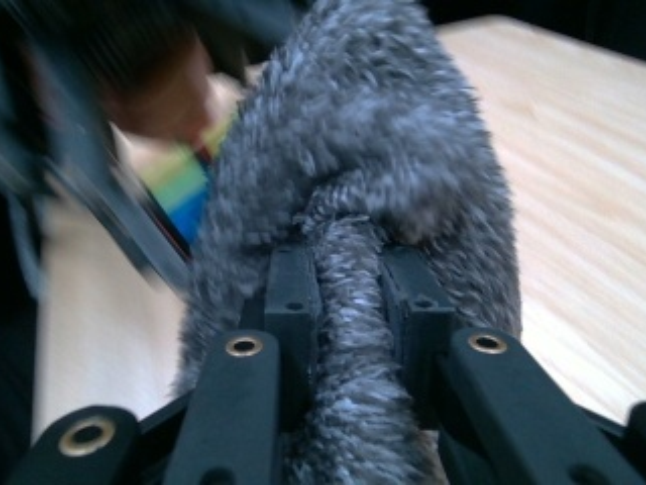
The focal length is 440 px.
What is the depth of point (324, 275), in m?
0.09
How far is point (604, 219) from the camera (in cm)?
28.7
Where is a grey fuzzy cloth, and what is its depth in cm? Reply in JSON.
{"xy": [356, 166], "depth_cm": 9.0}
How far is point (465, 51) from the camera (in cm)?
52.6
